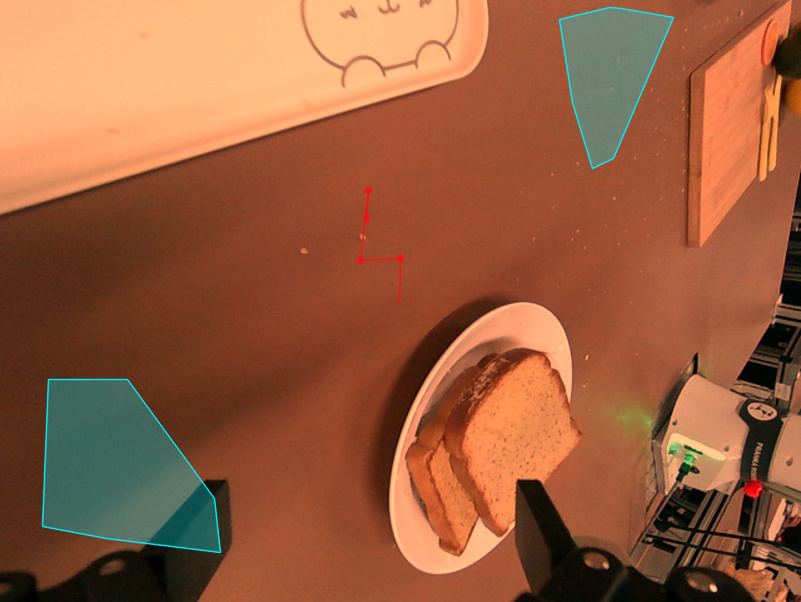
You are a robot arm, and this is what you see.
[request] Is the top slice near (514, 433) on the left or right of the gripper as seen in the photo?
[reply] Right
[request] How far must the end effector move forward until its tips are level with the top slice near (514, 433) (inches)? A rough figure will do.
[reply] 8 in
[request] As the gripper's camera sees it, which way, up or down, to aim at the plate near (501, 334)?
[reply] Up
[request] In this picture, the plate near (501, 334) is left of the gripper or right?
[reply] Right
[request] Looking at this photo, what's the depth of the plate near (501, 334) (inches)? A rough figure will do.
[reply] 15 in
